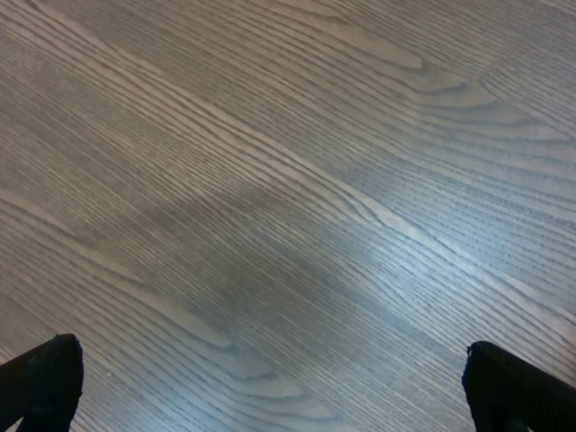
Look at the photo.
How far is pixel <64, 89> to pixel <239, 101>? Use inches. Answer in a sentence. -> It's about 6.6 inches.
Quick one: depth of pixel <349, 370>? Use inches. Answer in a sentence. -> That's 12.2 inches.
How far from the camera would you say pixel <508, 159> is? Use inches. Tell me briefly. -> Looks like 12.4 inches.
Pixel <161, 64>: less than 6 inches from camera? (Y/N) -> N.
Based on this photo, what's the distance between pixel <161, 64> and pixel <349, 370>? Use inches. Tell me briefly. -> 12.2 inches or so.
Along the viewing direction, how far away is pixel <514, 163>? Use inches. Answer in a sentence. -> It's roughly 12.3 inches from the lens.
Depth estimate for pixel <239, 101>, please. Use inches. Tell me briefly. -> 13.4 inches.
